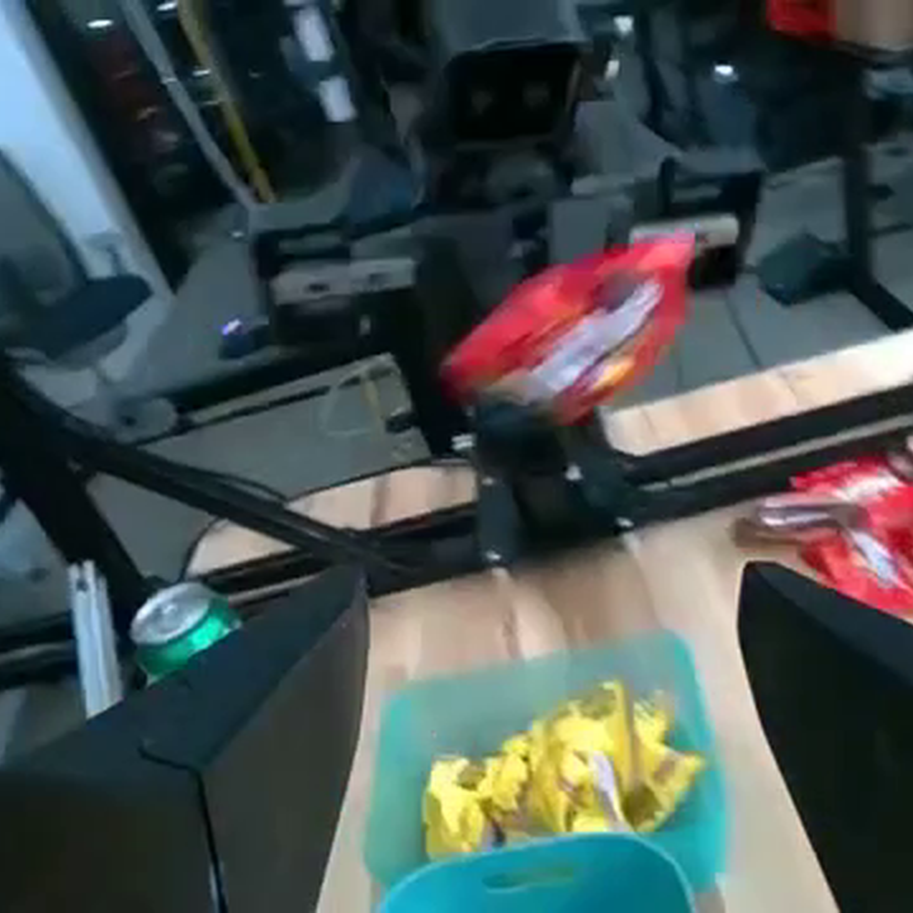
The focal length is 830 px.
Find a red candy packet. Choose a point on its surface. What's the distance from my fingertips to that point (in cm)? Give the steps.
Where the fingertips would meet: pixel (567, 595), depth ~ 10.9 cm
Red candy packet: pixel (576, 333), depth ~ 22.1 cm
Ahead = object depth - fingertip depth = 22.1 - 10.9 = 11.2 cm
Right of the fingertips ~ 1.3 cm
Down from the fingertips ~ -5.1 cm
Distance = sqrt(ahead**2 + right**2 + down**2) = sqrt(11.2**2 + 1.3**2 + (-5.1)**2) = 12.4 cm
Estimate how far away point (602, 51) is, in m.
0.261
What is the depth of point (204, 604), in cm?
53.5
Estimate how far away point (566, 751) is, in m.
0.413
